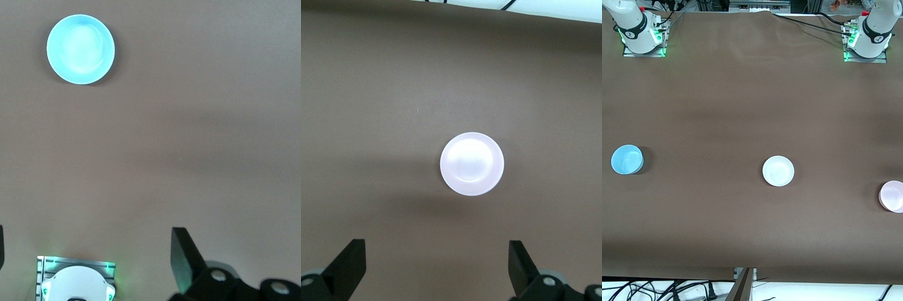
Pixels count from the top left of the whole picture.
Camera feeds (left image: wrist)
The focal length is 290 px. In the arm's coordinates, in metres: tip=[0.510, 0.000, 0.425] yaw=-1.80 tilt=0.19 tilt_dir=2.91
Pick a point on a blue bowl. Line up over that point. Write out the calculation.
Blue bowl: at (80, 50)
Going straight down, the gripper lands at: (100, 94)
Offset right in the image ≈ -0.038 m
Offset up in the image ≈ 0.088 m
Image right, in the arm's axes = (cos(yaw), sin(yaw)) = (cos(-1.80), sin(-1.80)) = (-0.227, -0.974)
Image up, in the arm's axes = (-sin(yaw), cos(yaw)) = (0.974, -0.227)
Move = offset right * image right + offset up * image up = -0.038 * (-0.227, -0.974) + 0.088 * (0.974, -0.227) = (0.094, 0.017) m
New position = tip + move = (0.510, 0.000) + (0.094, 0.017) = (0.604, 0.017) m
Distance to move = sqrt(0.094^2 + 0.017^2) = 0.096 m
Lined up before moving (within 0.02 m)? 0.096 >= 0.02, so no
